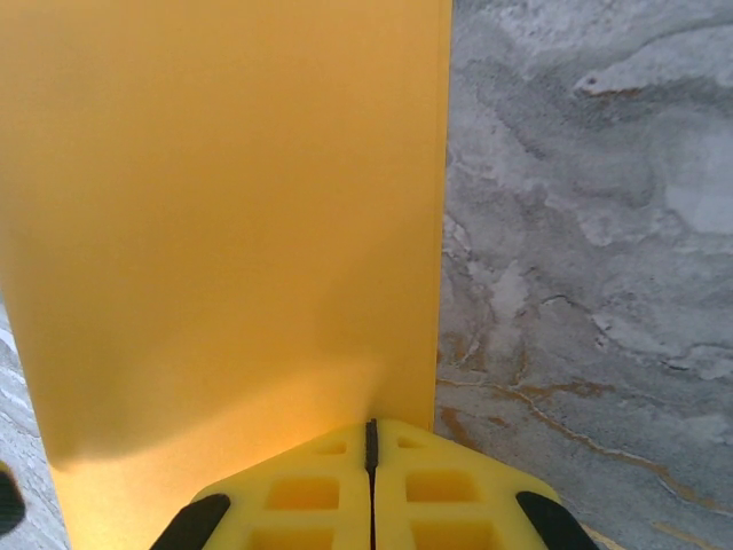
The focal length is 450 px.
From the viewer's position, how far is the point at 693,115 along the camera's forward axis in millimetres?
60

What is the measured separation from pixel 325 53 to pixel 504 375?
0.209ft

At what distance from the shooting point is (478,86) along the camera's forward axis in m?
0.069

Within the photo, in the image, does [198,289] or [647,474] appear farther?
[198,289]

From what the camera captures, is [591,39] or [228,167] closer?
[591,39]

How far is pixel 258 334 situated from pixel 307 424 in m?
0.023

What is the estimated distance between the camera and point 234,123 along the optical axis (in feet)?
0.275

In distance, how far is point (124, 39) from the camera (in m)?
0.088

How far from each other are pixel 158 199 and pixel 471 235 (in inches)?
2.63

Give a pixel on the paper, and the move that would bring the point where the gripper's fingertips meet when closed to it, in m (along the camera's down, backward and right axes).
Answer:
(229, 206), offset (-0.049, 0.004, -0.029)

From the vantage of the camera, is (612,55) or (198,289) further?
(198,289)

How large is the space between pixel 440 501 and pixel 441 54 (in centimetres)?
7.1

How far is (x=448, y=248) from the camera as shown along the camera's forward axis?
0.078 m

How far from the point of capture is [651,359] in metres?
0.070

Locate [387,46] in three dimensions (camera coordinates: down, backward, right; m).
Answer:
(-0.037, -0.072, 0.003)

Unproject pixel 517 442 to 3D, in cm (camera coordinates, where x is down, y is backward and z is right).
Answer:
(3.1, -8.2, 2.8)

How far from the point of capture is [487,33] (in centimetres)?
6.7

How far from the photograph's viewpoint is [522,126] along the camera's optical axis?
0.068 metres
